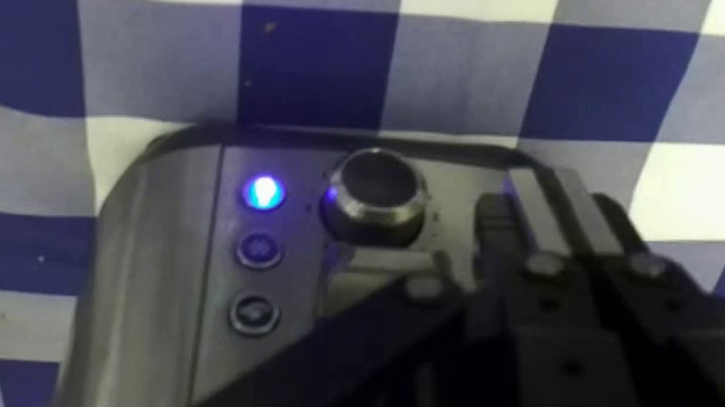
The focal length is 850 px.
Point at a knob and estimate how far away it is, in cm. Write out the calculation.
Location: (376, 199)
Endpoints: (328, 187), (424, 209)
Size in pixels = sqrt((424 - 328)^2 + (209 - 187)^2) = 98 px
True size: about 2.5 cm
Depth = focal length * true size / size in pixels = 850 * 2.5 / 98 = 21.7 cm
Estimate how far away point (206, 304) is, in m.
0.20
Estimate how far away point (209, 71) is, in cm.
24.5
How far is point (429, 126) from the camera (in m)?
0.26
